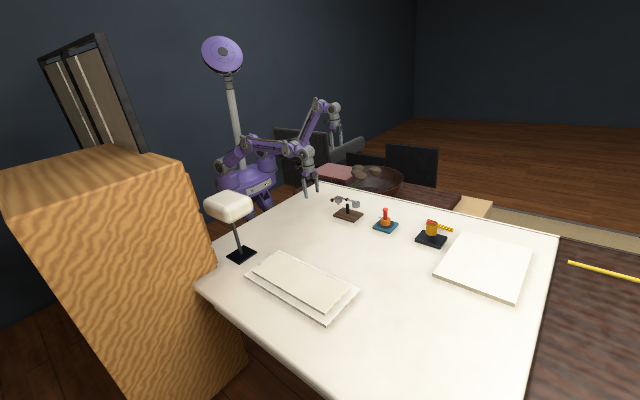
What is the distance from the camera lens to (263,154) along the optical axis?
7.187ft

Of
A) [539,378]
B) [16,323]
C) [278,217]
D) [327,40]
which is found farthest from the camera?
[327,40]

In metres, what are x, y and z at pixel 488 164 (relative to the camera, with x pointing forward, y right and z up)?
(4.052, 2.318, 0.488)

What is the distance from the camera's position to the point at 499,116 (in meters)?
5.851

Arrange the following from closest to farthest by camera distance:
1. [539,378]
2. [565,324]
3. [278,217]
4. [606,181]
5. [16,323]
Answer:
[539,378] < [565,324] < [278,217] < [16,323] < [606,181]

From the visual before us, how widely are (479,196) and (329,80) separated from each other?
269.7 centimetres

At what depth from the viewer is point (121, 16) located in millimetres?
2409

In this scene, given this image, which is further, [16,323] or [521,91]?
[521,91]

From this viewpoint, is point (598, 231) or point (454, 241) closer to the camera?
point (454, 241)

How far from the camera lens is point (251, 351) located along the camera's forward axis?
6.106 feet

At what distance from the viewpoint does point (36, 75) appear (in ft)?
6.934

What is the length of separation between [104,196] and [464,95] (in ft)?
21.851

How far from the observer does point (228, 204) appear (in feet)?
4.270

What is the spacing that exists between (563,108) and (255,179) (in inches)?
228.85

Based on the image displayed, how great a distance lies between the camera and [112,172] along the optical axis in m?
1.166

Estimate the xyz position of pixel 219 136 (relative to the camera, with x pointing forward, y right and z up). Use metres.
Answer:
(3.301, -1.126, 0.712)

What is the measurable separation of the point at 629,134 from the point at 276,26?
17.763 feet

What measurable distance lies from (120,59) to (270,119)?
1687 mm

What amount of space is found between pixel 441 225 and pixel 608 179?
318.6 cm

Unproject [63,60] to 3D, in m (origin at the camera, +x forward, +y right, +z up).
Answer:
(1.576, -1.373, 0.746)

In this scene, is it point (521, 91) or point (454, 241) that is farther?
point (521, 91)

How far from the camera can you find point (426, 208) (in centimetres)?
174.5

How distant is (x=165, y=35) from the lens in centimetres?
268.0
